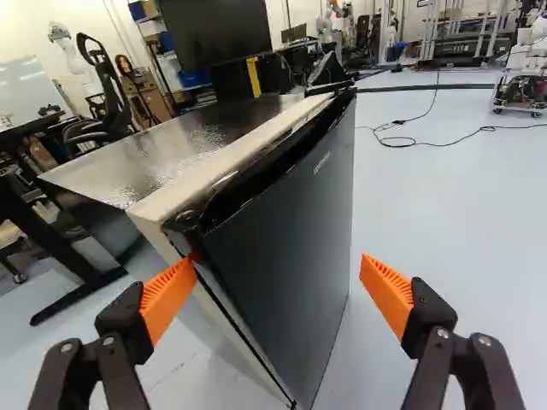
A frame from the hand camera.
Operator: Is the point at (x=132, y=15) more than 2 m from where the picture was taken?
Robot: Yes.
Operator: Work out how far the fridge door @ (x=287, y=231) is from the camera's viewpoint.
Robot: 0.27 m.
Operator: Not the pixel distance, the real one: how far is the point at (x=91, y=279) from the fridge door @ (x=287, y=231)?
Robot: 1.40 m.
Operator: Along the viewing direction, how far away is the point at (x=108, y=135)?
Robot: 1.22 m.
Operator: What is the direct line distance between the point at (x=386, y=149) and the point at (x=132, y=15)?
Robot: 4.63 m.
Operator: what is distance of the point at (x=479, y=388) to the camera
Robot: 0.09 m.
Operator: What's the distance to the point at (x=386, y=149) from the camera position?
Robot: 1.92 m.
